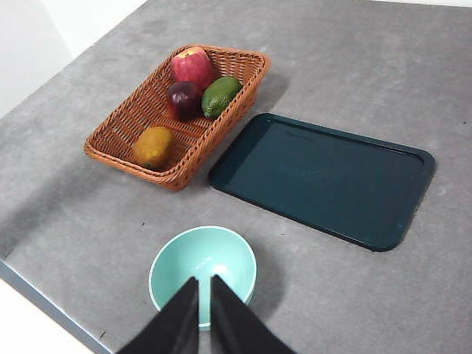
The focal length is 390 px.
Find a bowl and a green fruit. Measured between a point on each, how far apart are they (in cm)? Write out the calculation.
Bowl: pixel (202, 266), depth: about 46.9 cm
Green fruit: pixel (221, 95), depth: about 59.5 cm
Difference in the image plane: about 24.1 cm
Depth difference = 59.5 - 46.9 = 12.6 cm
Total distance = sqrt(difference in the image plane^2 + depth difference^2) = sqrt(24.1^2 + 12.6^2) = 27.2 cm
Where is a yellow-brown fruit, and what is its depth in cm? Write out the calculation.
Position in the image: (154, 147)
Edge pixels: (137, 139), (170, 153)
Apparent size = sqrt((170 - 137)^2 + (153 - 139)^2) = 36 px
Physical size: about 5.5 cm
Distance from the camera = focal length * physical size / apparent size = 390 * 5.5 / 36 = 59.6 cm
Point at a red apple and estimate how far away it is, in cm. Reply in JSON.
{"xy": [191, 67], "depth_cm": 64.0}
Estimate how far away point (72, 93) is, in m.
0.812
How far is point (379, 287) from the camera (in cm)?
41.6
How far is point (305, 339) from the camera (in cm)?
40.2
